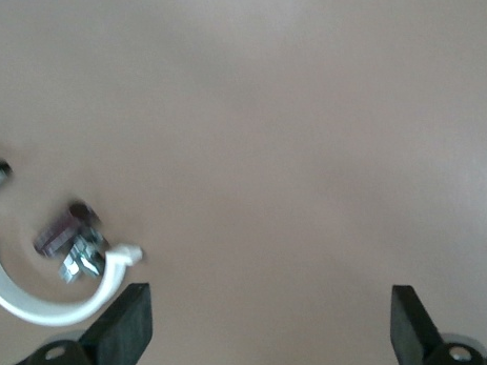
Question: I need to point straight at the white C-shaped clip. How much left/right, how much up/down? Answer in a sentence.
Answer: It needs 28.0 cm left and 13.3 cm down.

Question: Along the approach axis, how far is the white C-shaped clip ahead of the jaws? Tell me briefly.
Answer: 26.8 cm from the fingertips.

